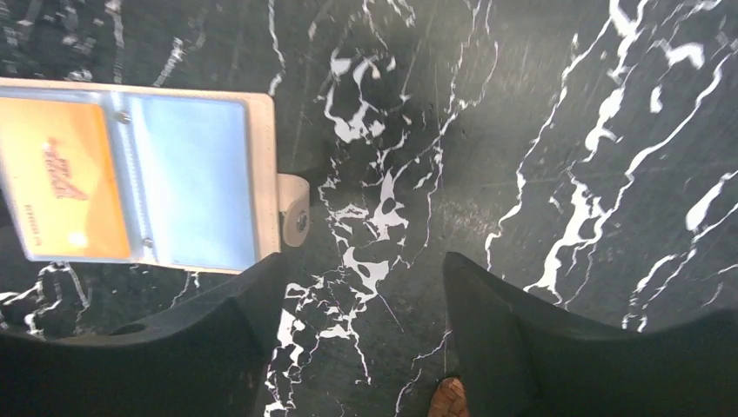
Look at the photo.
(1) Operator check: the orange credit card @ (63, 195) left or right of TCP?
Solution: left
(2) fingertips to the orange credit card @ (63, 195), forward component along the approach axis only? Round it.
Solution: 5 cm more.
